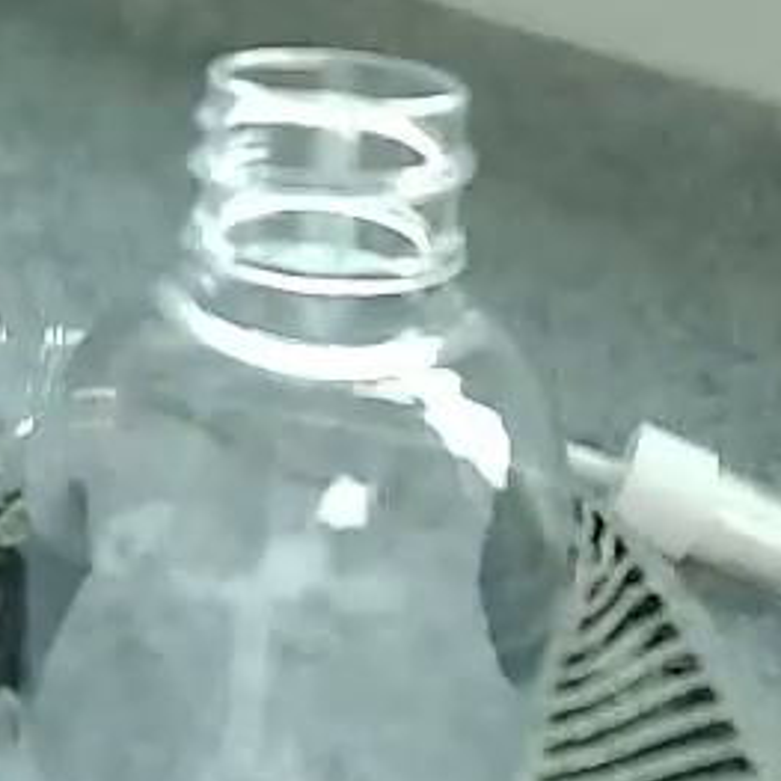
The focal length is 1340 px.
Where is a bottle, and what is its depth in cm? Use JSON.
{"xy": [298, 559], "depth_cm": 9.1}
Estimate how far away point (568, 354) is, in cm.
32.5
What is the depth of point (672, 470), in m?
0.265
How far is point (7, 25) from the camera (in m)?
0.433
